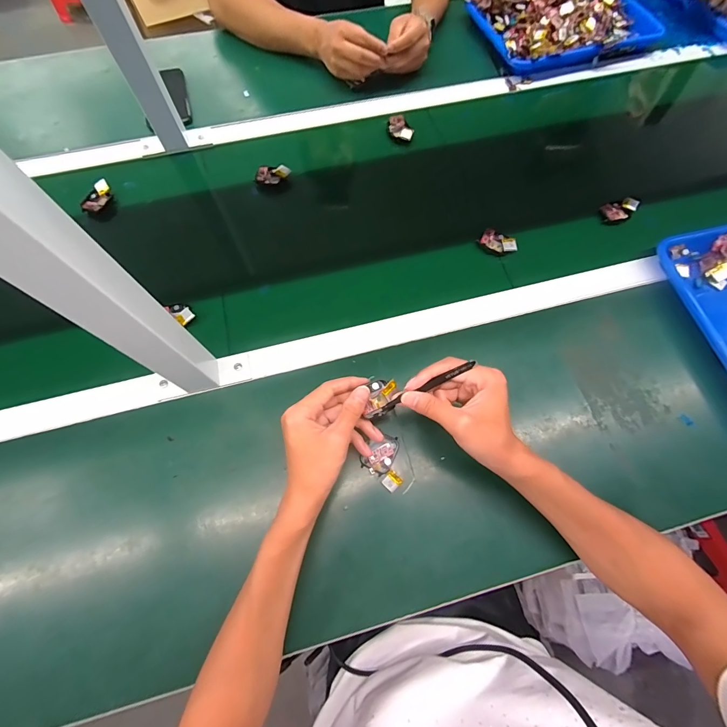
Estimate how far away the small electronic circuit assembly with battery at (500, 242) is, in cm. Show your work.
Edges: (480, 236), (516, 251)
True span across the line of sight ~ 5.9 cm
Span in pixels = sqrt((516 - 480)**2 + (251 - 236)**2) = 39 px
Focal length ~ 350 px
Depth = focal length * true span / span in pixels = 350 * 5.9 / 39 = 52.9 cm
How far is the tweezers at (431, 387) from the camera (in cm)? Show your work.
Edges: (382, 410), (475, 361)
True span across the line of sight ~ 10.7 cm
Span in pixels = sqrt((475 - 382)**2 + (410 - 361)**2) = 105 px
Depth = focal length * true span / span in pixels = 350 * 10.7 / 105 = 35.7 cm
